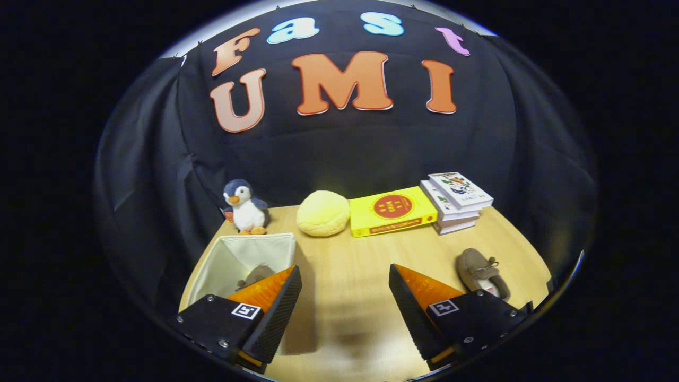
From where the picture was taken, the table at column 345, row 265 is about 42.0 centimeters away.
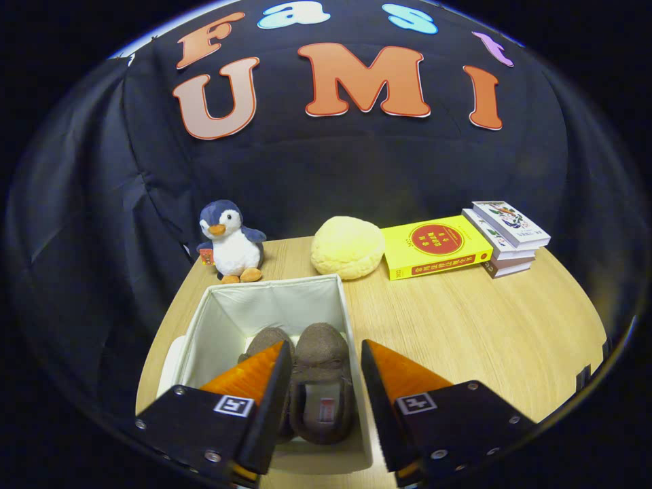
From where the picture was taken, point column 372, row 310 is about 41.2 centimeters away.
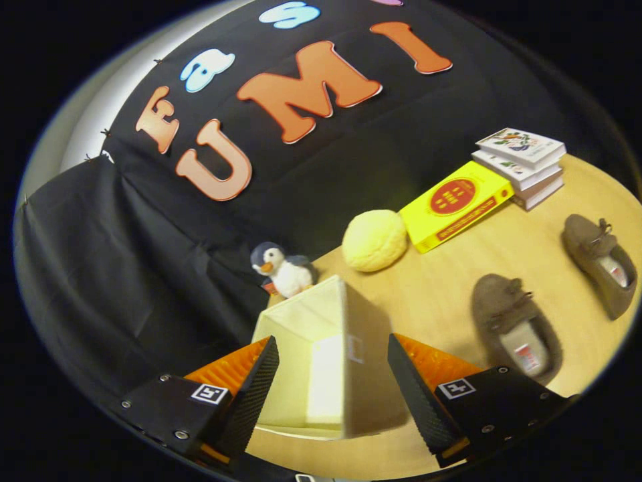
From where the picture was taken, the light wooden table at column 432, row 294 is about 35.5 centimeters away.
